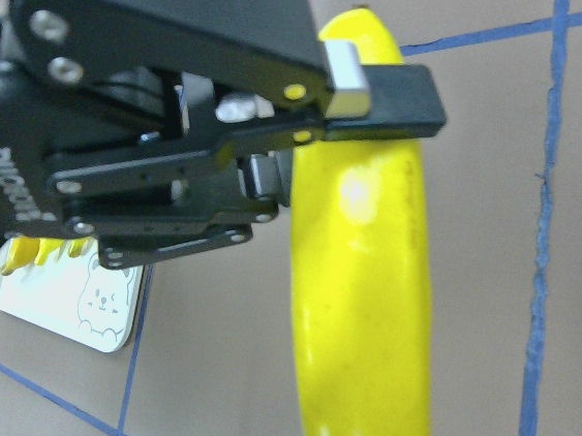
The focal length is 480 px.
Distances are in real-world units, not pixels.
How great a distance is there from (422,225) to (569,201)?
0.731 feet

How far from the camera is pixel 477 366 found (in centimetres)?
32.0

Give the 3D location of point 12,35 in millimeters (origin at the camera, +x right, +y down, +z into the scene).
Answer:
(-58, -38, 98)

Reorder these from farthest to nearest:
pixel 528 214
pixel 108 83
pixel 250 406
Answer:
pixel 250 406 → pixel 528 214 → pixel 108 83

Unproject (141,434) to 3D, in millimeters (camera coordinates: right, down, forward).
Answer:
(-157, 227, 504)

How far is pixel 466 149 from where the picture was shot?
1.146 ft

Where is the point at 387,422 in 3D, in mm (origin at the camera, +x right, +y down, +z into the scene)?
(25, 54, 128)

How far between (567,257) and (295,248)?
0.228m

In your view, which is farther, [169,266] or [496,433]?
[169,266]

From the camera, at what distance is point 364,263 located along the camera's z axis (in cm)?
13.3

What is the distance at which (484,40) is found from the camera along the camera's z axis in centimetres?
35.6

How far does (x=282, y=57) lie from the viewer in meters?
0.107

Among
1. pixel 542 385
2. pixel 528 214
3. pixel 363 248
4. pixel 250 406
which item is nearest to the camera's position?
pixel 363 248

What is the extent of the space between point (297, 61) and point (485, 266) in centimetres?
26.5

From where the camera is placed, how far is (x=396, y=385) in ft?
0.421

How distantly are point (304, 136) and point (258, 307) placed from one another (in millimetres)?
330

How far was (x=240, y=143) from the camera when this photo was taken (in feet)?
0.411

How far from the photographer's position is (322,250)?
141mm

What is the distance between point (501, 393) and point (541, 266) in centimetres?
8.5

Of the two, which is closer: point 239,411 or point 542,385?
point 542,385

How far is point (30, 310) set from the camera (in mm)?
688

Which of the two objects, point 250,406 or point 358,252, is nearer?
point 358,252

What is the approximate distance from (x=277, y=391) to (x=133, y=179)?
1.072 ft
